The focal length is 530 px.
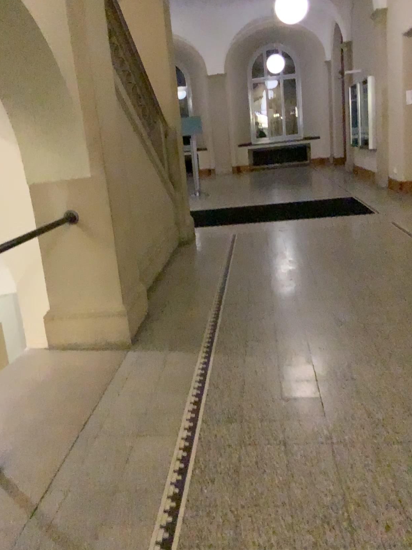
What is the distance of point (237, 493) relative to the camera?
82.5 inches

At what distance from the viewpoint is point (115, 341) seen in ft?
12.2

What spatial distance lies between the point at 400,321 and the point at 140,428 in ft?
6.59

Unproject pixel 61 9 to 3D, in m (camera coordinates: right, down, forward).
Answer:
(-0.84, -1.54, 3.00)

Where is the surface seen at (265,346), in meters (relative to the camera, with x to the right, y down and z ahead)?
(0.38, 0.46, 3.43)

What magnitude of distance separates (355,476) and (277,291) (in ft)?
7.99

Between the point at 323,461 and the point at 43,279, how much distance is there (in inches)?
91.9

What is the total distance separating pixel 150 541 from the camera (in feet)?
6.22

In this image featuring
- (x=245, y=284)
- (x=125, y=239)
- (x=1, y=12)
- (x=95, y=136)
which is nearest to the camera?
(x=1, y=12)

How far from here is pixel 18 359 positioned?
12.0 ft

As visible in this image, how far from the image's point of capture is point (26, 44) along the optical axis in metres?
2.89

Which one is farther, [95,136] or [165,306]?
[165,306]

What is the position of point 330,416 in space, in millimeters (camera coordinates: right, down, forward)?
(593, 673, 2572)

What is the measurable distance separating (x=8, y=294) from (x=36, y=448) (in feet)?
4.73

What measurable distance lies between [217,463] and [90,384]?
1.11m

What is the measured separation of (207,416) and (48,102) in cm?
210

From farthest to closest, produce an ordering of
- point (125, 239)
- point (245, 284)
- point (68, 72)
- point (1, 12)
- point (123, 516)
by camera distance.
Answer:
point (245, 284)
point (125, 239)
point (68, 72)
point (1, 12)
point (123, 516)

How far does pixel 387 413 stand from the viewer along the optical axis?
2555 mm

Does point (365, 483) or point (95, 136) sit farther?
point (95, 136)

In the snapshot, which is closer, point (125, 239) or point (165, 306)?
point (125, 239)

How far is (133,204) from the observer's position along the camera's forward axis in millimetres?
4591

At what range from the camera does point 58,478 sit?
227 cm

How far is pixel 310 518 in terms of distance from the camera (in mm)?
1934
